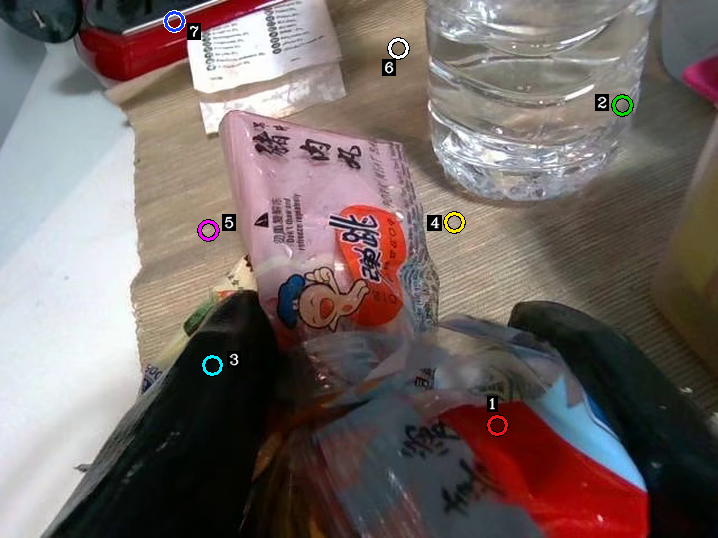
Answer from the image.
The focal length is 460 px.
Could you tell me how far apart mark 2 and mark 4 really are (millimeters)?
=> 59 mm
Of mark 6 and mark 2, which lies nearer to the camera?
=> mark 2
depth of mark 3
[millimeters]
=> 70 mm
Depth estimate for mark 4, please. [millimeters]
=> 150 mm
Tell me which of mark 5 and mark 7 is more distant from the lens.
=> mark 7
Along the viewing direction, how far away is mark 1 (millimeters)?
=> 62 mm
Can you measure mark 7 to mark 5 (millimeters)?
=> 133 mm
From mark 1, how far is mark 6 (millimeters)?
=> 205 mm
